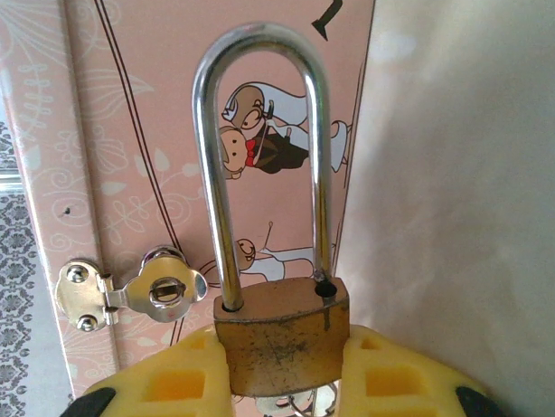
distance from the padlock at column 282, row 333 to the surface at column 396, row 146 is roughly 5.1 centimetres
The z-distance from the camera to the surface at column 188, row 209 is 9.5 centimetres.
The surface at column 46, row 245 appears at a camera distance of 8.7 centimetres.
The estimated depth of the padlock at column 282, row 333 from the camera is 7.6 centimetres.
From the lens, the surface at column 237, row 137 is about 9.3 centimetres away.
The surface at column 396, row 146 has a depth from the camera of 8.6 centimetres.
